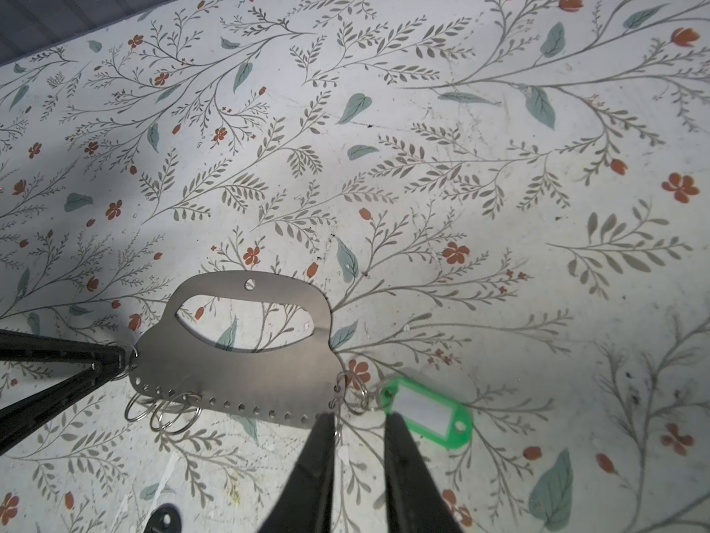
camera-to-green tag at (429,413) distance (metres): 0.16
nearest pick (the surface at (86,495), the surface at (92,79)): surface at (86,495)
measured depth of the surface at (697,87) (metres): 0.18
